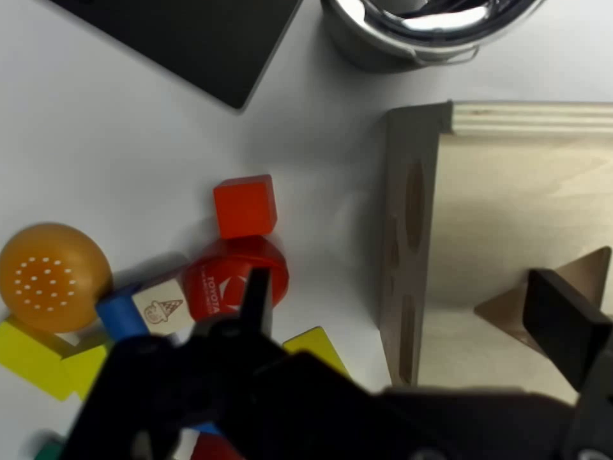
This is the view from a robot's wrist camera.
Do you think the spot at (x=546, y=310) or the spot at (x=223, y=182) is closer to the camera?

the spot at (x=546, y=310)

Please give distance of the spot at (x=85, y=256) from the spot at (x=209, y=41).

0.145 m

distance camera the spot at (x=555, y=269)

0.154 m

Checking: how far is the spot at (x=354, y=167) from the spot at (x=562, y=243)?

0.143 m

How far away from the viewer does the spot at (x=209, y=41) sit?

0.260 m

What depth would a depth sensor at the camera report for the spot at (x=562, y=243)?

0.152 m

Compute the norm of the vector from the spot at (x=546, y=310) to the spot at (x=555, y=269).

0.018 m

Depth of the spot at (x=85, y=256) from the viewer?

0.282 m

